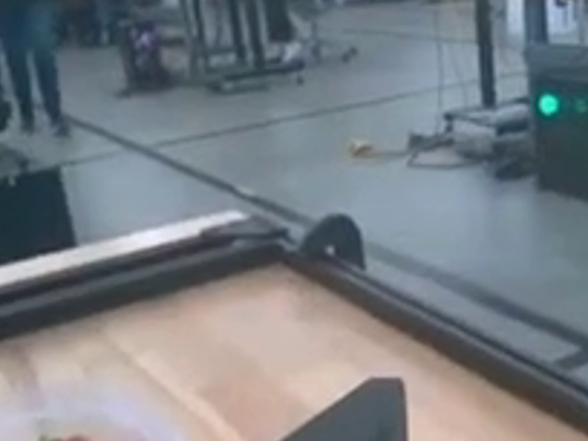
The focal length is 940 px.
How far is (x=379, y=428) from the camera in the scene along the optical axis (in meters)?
0.088

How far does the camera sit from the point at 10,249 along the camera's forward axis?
7.893ft

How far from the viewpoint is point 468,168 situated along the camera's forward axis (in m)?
4.058

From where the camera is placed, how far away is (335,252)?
2.636 ft

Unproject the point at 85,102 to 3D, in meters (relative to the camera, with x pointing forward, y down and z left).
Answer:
(5.171, -0.597, 1.024)

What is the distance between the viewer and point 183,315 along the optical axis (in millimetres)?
756

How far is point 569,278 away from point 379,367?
232.7 cm

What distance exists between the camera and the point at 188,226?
912mm

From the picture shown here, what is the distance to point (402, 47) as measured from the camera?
4.983m

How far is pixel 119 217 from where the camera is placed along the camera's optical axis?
3.582m

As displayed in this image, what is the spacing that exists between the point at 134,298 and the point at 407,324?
0.789 feet

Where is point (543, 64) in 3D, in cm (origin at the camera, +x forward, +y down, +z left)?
(353.4, -60.6, -96.5)

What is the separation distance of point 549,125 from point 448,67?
125.4 cm

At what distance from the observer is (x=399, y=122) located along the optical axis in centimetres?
470.4

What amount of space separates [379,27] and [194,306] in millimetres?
4440

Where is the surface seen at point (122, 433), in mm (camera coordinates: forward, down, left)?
(511, 112, 86)
